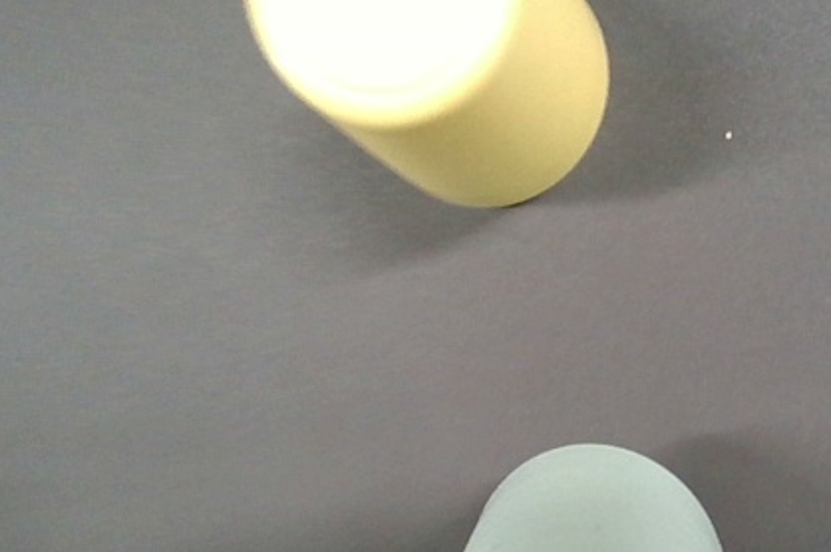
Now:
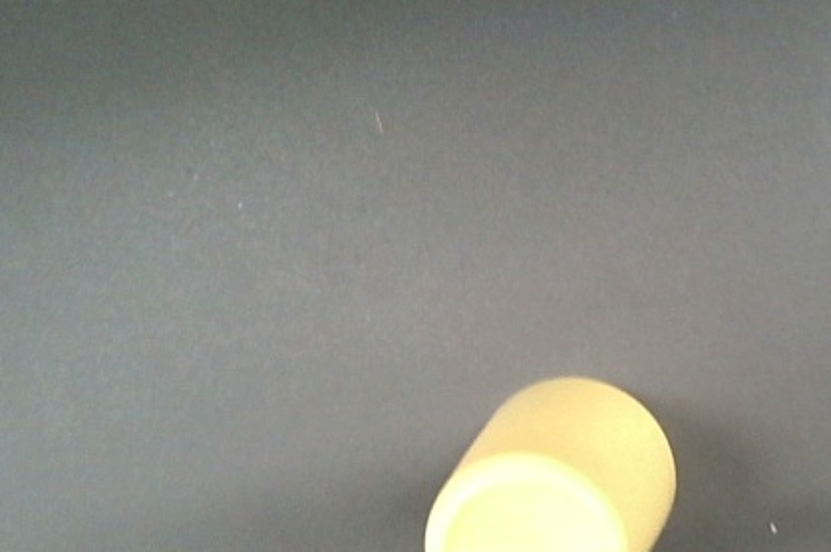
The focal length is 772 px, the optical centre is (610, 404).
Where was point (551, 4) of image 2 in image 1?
out of view
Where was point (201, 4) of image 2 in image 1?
out of view
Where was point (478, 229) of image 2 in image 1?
out of view
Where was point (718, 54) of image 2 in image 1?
out of view
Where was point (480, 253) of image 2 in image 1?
out of view
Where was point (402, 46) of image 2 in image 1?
out of view
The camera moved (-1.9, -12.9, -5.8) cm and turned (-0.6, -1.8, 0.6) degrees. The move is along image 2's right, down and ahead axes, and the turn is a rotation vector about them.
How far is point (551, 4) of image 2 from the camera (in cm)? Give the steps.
In image 1: out of view, so can't triangulate
Depth by eye ≈ 25.9 cm
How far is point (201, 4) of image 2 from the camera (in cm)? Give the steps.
In image 1: out of view, so can't triangulate
Depth by eye ≈ 27.1 cm
